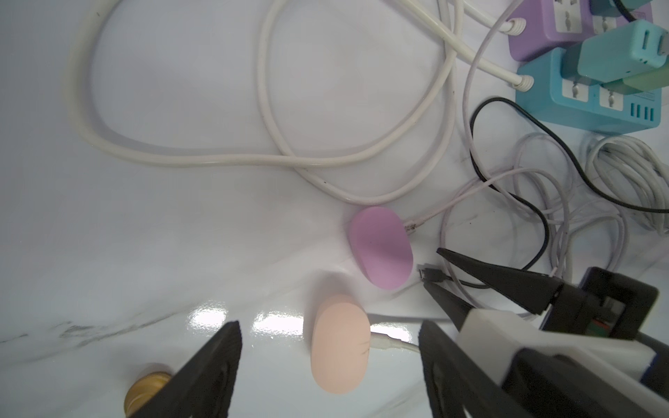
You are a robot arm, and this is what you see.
Robot: what's my move to the purple power strip near (536, 36) in my own frame, on all axes (inches)? A rough figure will do. Digits only. Positive means right and down and forward.
Answer: (+7, -5, +8)
